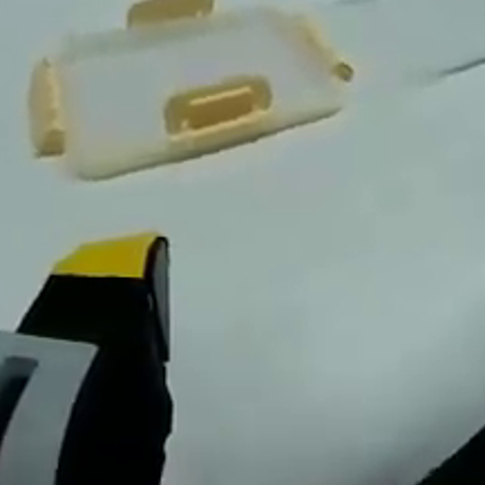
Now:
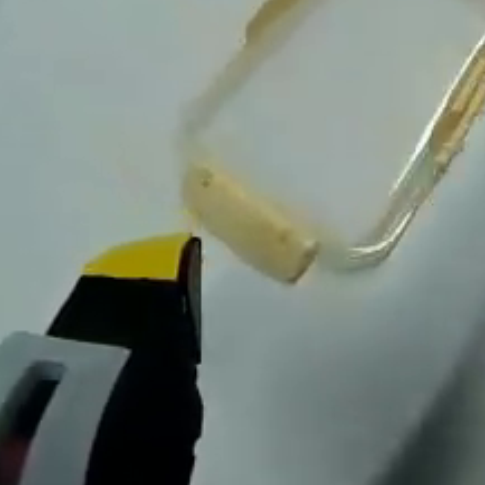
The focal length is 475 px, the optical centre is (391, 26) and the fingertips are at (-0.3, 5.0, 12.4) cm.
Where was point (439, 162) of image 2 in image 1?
[180, 154]
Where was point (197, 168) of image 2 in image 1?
[45, 61]
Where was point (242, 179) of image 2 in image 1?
[66, 93]
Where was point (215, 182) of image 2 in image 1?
[48, 81]
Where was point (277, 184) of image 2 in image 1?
[80, 110]
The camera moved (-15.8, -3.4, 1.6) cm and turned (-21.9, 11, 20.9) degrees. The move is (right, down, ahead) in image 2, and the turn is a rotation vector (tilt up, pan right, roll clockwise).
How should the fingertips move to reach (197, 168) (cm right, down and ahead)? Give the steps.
Match in image 1: (45, 61)
Lens distortion: too large to triangulate
Estimated depth: about 18.1 cm
Right of the camera: about -8.1 cm
Down from the camera: about 6.0 cm
Offset = (right, down, depth) - fingertips = (-8.1, 6.0, 18.1) - (-0.3, 5.0, 12.4) = (-7.8, 1.0, 5.7) cm
If I closed now, would that point be between the fingertips? no
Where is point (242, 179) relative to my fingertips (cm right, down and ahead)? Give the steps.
Match in image 1: (66, 93)
Lens distortion: too large to triangulate
Estimated depth: about 19.1 cm
Right of the camera: about -6.4 cm
Down from the camera: about 6.6 cm
Offset = (right, down, depth) - fingertips = (-6.4, 6.6, 19.1) - (-0.3, 5.0, 12.4) = (-6.1, 1.6, 6.7) cm
If I closed now, would that point be between the fingertips? no
